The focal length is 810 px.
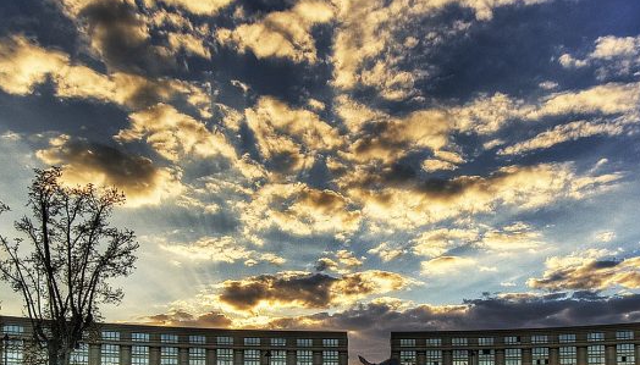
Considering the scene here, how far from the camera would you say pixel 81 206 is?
49.4 metres

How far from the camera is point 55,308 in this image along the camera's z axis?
48573 millimetres

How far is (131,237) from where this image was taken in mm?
50425

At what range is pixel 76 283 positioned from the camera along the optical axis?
49791mm

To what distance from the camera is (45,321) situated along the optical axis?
52.3 metres

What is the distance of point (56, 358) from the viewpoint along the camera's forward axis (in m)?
48.7

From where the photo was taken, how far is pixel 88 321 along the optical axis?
49856 mm

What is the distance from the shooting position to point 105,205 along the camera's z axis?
4981 centimetres

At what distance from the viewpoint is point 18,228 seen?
4857cm
